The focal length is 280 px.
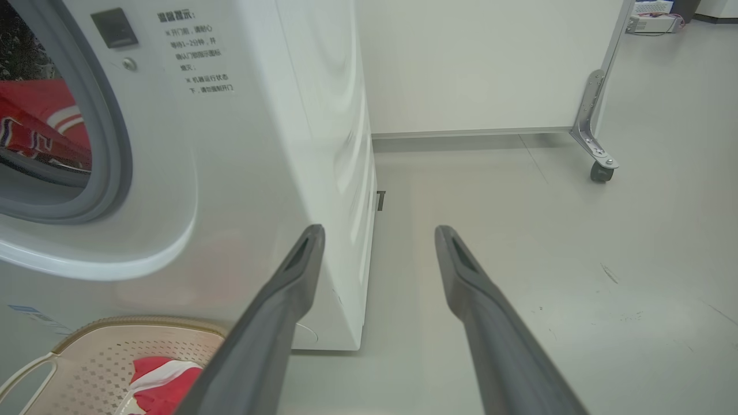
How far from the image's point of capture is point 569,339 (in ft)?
1.391

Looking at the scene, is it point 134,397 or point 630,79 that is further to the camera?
point 630,79

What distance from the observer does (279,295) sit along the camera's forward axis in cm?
7.1

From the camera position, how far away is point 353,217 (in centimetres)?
41.4

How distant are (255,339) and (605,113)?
1.269 meters

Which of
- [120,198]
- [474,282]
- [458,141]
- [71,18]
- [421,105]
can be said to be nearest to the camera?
[474,282]

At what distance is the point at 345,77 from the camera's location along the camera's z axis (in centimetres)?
38.1

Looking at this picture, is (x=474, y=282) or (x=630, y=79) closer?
(x=474, y=282)

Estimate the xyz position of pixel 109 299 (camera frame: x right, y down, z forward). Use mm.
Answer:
(-338, 123, 362)

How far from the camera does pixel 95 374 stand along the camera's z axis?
1.240ft

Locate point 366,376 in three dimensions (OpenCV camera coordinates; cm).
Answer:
(0.0, 25.1, 41.7)

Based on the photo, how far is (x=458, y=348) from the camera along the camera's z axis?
433 millimetres

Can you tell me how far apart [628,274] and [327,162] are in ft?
1.886

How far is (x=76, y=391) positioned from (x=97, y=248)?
0.213 metres

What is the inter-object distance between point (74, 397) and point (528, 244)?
2.528 ft

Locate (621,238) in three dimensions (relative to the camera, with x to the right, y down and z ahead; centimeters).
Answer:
(51.3, 6.4, 55.1)

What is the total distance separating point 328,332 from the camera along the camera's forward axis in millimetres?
380

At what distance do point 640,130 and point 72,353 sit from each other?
1397 mm

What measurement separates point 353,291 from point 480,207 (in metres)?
0.415

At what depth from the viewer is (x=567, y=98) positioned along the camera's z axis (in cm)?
71.5

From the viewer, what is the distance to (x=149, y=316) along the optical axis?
386mm

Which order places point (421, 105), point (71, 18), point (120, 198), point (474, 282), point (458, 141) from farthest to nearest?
point (458, 141) → point (421, 105) → point (120, 198) → point (71, 18) → point (474, 282)
